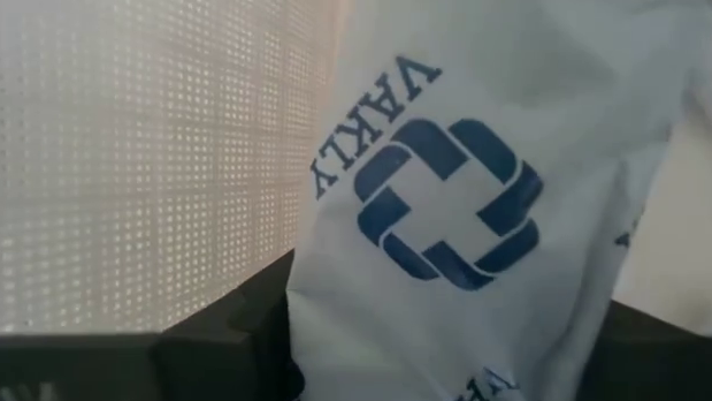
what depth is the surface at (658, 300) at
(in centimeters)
16.7 centimeters
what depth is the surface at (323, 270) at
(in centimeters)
6.7 centimeters
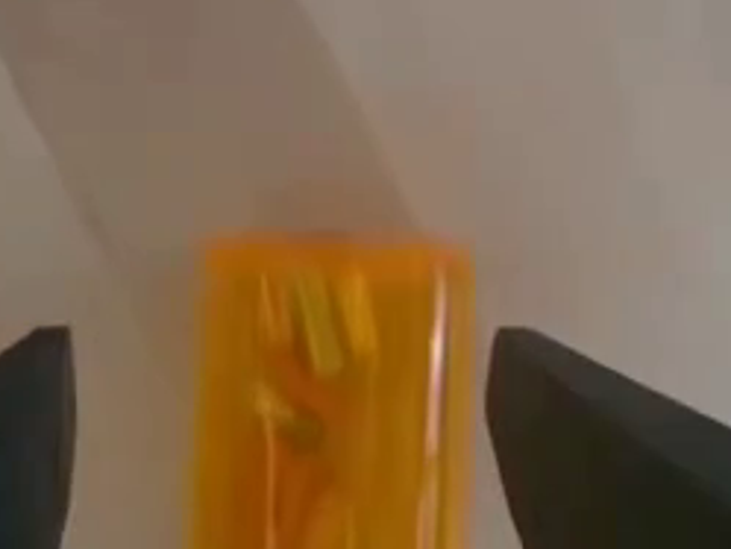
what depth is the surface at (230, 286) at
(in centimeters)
12.6 centimeters
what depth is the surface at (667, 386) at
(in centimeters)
15.8 centimeters
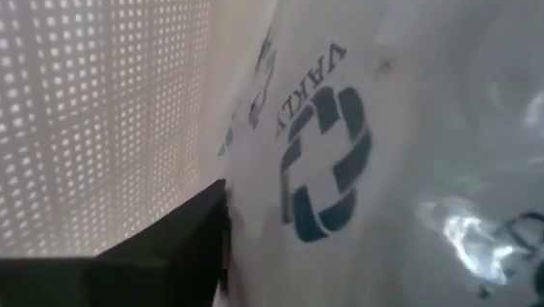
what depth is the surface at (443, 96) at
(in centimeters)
6.5 centimeters
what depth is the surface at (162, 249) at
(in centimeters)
6.1 centimeters
